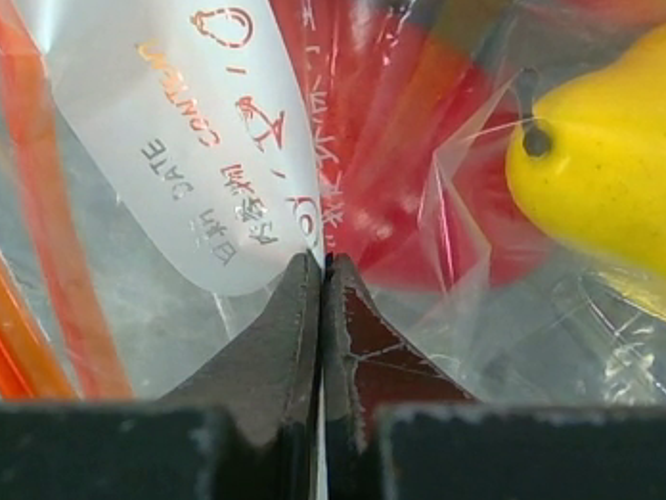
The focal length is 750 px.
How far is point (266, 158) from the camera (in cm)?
13.5
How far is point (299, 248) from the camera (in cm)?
13.8
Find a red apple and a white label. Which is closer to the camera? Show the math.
Red apple: pixel (393, 90), depth ≈ 19.6 cm
White label: pixel (146, 8), depth ≈ 13.4 cm
Depths: 13.4 < 19.6
Answer: white label
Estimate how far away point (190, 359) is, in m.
0.243
